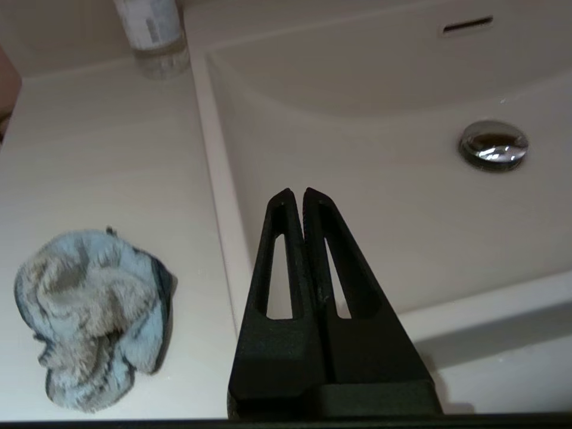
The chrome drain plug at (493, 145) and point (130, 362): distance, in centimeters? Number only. 39.6
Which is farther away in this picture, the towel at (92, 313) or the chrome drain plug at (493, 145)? chrome drain plug
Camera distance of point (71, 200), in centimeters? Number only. 36.0
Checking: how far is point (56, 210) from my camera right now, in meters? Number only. 0.353
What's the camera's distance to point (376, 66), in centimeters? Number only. 43.6
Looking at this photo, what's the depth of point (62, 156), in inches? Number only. 15.8
